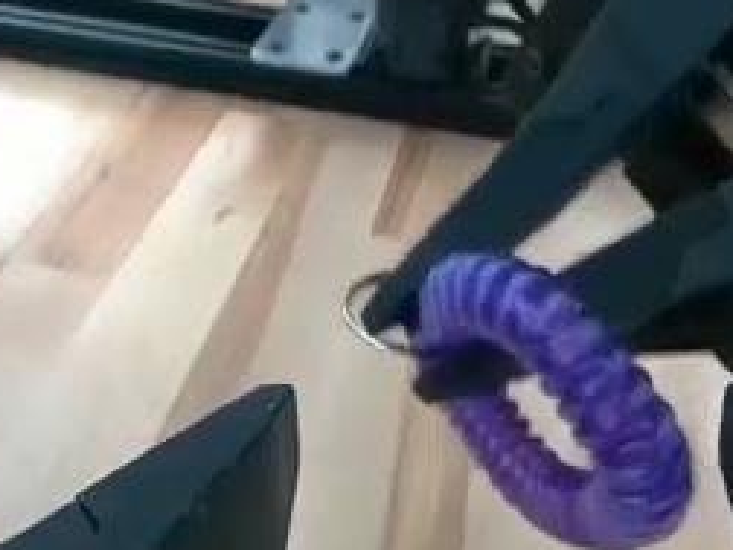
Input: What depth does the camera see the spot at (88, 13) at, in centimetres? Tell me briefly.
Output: The spot at (88, 13) lies at roughly 51 centimetres from the camera.
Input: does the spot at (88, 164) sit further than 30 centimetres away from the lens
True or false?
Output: True
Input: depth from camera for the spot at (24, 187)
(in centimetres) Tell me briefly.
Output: From where the picture was taken, the spot at (24, 187) is about 40 centimetres away.
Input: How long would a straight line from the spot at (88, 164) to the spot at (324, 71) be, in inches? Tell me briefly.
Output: The distance from the spot at (88, 164) to the spot at (324, 71) is 5 inches.
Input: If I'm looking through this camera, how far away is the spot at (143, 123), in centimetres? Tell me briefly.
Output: The spot at (143, 123) sits 45 centimetres from the camera.
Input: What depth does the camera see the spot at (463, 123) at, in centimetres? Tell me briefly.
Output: From where the picture was taken, the spot at (463, 123) is about 46 centimetres away.
